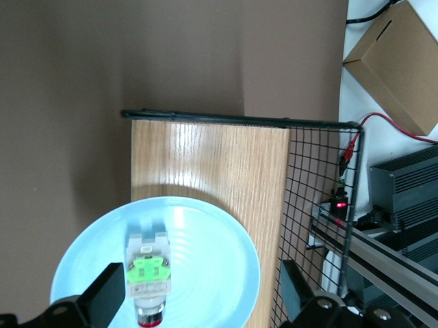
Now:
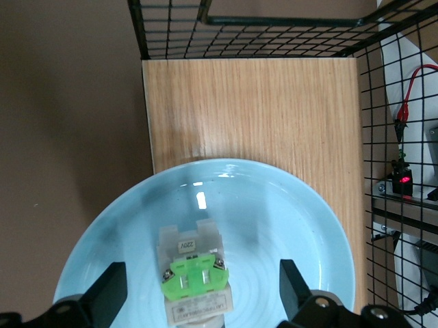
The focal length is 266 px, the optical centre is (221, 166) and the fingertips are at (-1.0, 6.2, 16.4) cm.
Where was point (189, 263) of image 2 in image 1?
[145, 261]
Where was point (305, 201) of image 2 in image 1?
[233, 228]
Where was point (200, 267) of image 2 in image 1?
[152, 264]
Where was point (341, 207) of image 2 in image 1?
[262, 232]
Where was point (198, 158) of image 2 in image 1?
[163, 189]
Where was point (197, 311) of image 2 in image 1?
[147, 291]
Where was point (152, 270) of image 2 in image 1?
[122, 261]
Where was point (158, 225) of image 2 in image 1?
[129, 232]
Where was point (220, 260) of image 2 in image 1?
[167, 261]
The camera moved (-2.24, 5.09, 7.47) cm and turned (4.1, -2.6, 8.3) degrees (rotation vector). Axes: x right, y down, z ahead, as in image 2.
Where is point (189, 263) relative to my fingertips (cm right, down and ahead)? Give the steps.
In image 1: (145, 261)
Lens distortion: small
Without the rotation = (145, 261) rotated by (-4.1, 2.6, -8.3) degrees = (172, 291)
Shift in y = 291 - 263 = 28 px
Pixels from centre = 291 - 166 = 125 px
Depth = (focal length × move down - pixels from centre × move ahead) / shift = (266 × 5.09 - 125 × 7.47) / 28 = (1353.94 - 933.75) / 28 = 420.19 / 28 = 15.0 cm
Right of the camera = (x - centre x) × depth / focal length = (189 - 221) × 15.0 / 266 = -1.8 cm
Down from the camera = (y - centre y) × depth / focal length = (263 - 166) × 15.0 / 266 = 5.5 cm
From the fingertips = (right, down, depth) - fingertips = (-1.8, 5.5, 15.0) - (-1.0, 6.2, 16.4) = (-0.8, -0.7, -1.4) cm
Would the fingertips close on that exact spot? yes
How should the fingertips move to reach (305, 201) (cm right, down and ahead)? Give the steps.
In image 1: (233, 228)
Lens distortion: small
Without the rotation = (233, 228) rotated by (-4.1, 2.6, -8.3) degrees = (256, 245)
Shift in x = 256 - 305 = -49 px
Pixels from centre = 256 - 221 = 35 px
Depth = (focal length × move right - pixels from centre × move ahead) / shift = (266 × (-2.24) - 35 × 7.47) / (-49) = (-595.84 - 261.45) / (-49) = -857.29 / (-49) = 17.5 cm
Right of the camera = (x - centre x) × depth / focal length = (305 - 221) × 17.5 / 266 = 5.5 cm
Down from the camera = (y - centre y) × depth / focal length = (201 - 166) × 17.5 / 266 = 2.3 cm
From the fingertips = (right, down, depth) - fingertips = (5.5, 2.3, 17.5) - (-1.0, 6.2, 16.4) = (6.5, -3.9, 1.1) cm
Would the fingertips close on that exact spot? no
